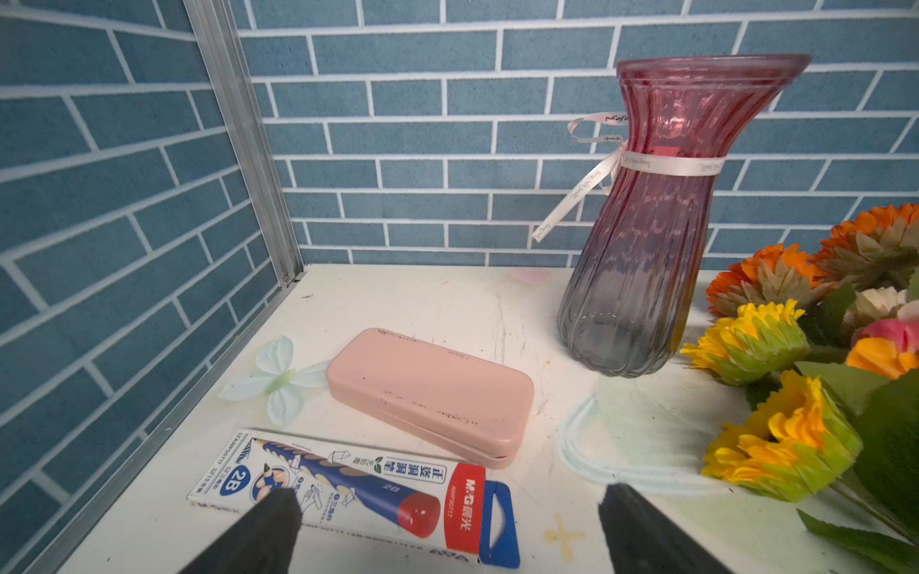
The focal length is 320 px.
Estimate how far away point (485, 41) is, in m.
0.359
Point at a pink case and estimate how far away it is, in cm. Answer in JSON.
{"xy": [457, 399], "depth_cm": 23.4}
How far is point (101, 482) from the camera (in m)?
0.272
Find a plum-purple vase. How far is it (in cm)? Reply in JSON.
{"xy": [694, 100], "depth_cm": 17.7}
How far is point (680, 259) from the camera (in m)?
0.232
